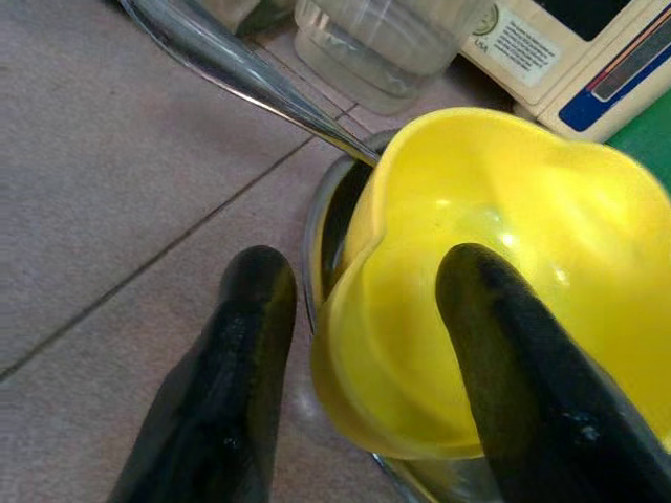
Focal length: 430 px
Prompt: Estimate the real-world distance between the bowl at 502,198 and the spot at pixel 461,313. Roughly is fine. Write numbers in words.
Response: three inches

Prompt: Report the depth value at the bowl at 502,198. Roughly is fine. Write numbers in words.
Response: six inches

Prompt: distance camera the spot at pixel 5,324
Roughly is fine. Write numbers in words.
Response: four inches

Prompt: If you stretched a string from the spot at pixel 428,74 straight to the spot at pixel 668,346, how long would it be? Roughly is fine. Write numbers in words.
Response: seven inches

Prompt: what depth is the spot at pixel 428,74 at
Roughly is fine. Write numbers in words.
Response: nine inches

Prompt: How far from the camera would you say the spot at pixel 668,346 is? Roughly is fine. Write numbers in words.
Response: five inches

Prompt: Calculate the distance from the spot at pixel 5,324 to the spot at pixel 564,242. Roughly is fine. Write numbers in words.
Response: seven inches

